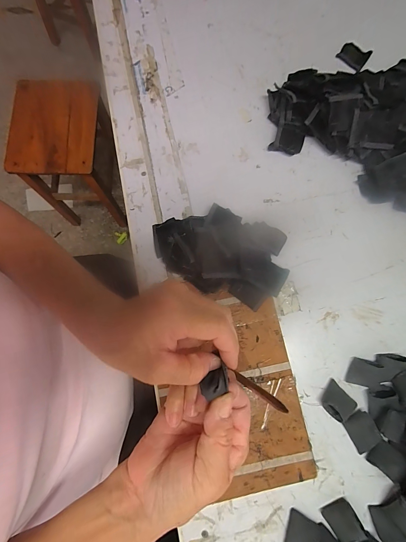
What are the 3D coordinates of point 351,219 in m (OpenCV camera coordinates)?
(0.234, -0.081, 0.420)

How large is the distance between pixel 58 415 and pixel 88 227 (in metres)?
1.100

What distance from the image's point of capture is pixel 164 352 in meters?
0.181

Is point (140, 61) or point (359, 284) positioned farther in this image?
point (140, 61)

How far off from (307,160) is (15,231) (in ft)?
1.390

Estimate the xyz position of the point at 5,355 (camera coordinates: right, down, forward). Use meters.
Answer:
(-0.142, 0.061, 0.192)

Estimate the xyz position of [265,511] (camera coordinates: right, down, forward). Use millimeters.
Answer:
(77, 298, 331)

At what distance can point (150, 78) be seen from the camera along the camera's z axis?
469mm

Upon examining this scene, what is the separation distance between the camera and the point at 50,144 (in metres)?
0.789

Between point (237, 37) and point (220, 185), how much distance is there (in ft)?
1.031

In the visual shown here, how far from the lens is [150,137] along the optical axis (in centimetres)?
44.4

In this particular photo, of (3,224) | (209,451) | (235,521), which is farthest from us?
(235,521)

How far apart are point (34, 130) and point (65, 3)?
1.287 m

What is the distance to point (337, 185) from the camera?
0.433 m

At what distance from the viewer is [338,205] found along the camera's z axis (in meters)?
0.426

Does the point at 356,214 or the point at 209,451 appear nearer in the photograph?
the point at 209,451

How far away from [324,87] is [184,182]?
26.4 cm

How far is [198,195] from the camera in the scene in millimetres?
416

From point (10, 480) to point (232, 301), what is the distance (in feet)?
0.913

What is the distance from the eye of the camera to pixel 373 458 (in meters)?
0.340

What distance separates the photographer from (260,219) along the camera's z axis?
0.413m

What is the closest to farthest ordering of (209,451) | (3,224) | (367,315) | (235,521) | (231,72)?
1. (209,451)
2. (3,224)
3. (235,521)
4. (367,315)
5. (231,72)

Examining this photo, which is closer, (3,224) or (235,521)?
(3,224)
